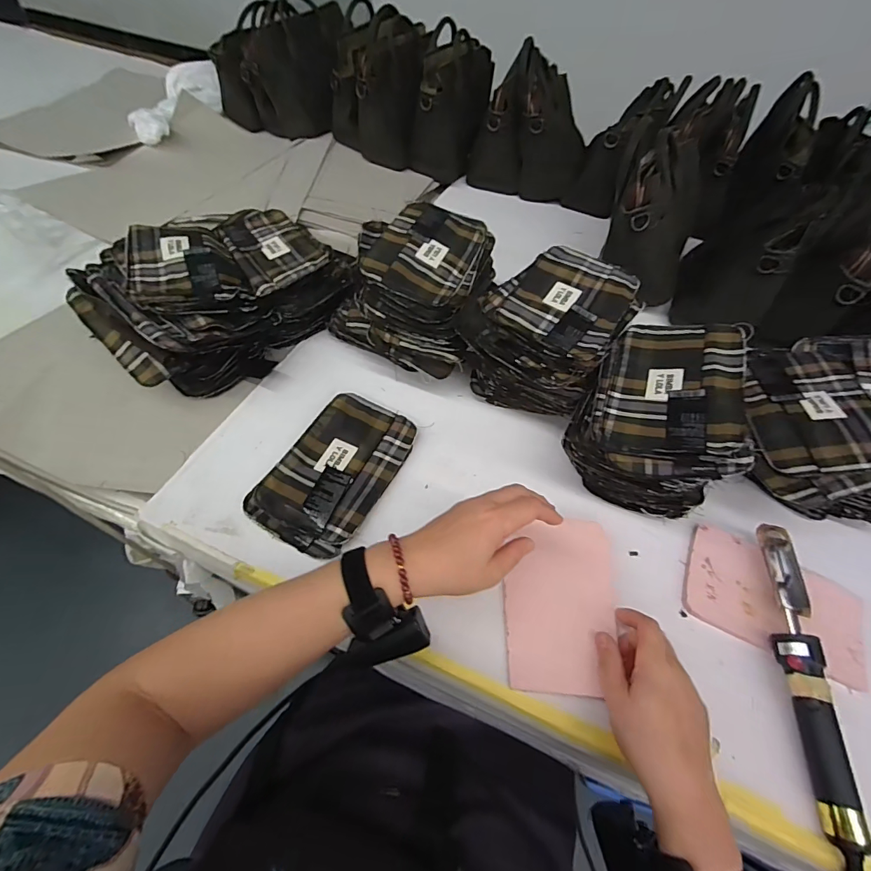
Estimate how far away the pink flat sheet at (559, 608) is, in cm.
44.1
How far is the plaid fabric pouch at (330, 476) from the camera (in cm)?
52.3
